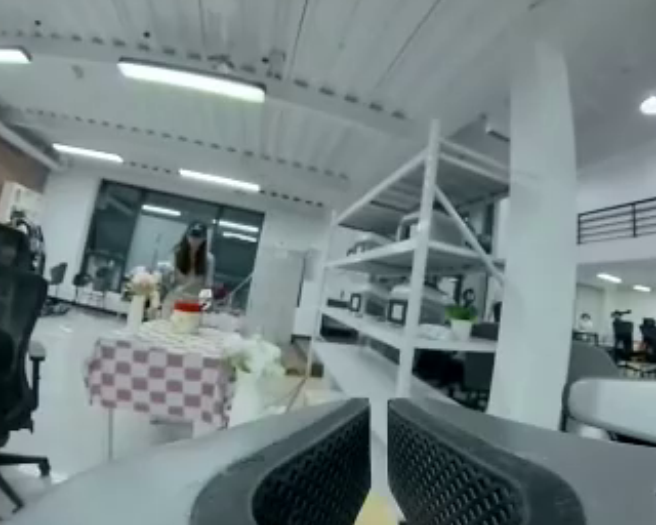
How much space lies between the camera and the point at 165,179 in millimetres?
4979

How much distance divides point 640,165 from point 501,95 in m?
5.008

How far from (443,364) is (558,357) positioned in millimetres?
1357

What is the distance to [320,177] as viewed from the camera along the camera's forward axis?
4629 millimetres

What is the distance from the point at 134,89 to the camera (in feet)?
9.549

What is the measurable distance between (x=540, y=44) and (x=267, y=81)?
2.156 m

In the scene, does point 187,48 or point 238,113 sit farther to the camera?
point 238,113

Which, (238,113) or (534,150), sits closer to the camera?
(534,150)

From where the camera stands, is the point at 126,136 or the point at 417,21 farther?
the point at 126,136

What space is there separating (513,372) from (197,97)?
3.612 m

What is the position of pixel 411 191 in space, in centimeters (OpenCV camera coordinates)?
(51.6, -44.5, 186.4)

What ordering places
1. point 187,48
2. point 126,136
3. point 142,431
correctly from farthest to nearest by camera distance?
point 126,136, point 187,48, point 142,431

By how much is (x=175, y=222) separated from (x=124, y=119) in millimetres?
1845

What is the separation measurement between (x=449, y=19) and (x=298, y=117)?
192.5 cm

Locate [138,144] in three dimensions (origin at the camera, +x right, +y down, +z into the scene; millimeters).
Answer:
(-2778, -1662, 4058)

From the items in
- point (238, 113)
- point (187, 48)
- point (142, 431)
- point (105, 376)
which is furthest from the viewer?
point (238, 113)

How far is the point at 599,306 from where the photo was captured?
517.5 centimetres

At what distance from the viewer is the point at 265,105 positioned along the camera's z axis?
9.875 ft

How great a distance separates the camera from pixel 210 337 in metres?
1.899

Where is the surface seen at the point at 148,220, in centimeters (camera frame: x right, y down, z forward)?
(-303.9, -68.2, 495.4)

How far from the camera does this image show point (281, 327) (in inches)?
217.25

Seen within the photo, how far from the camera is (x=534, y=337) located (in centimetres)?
107.2

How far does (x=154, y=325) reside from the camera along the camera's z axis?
1.886 metres
